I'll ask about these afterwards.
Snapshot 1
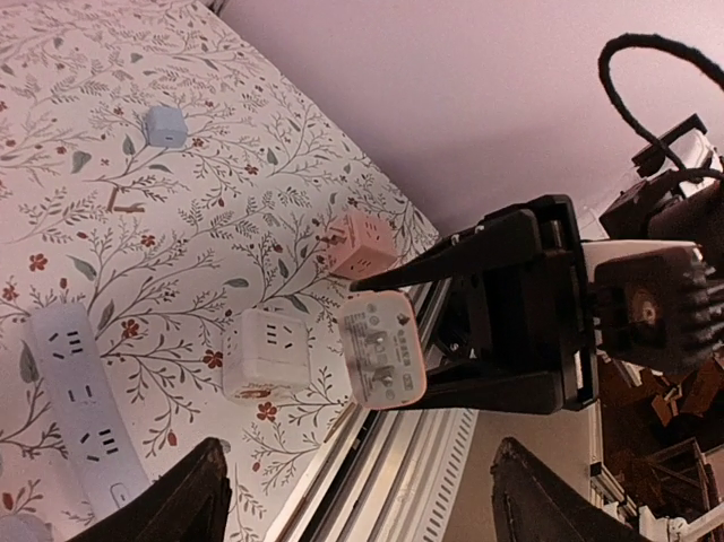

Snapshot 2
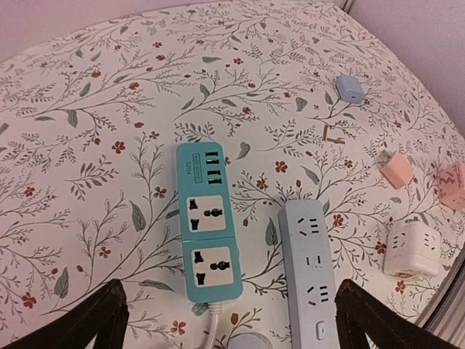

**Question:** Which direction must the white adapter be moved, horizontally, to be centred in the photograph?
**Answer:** Left.

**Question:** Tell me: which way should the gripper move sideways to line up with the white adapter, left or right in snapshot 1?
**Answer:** Left.

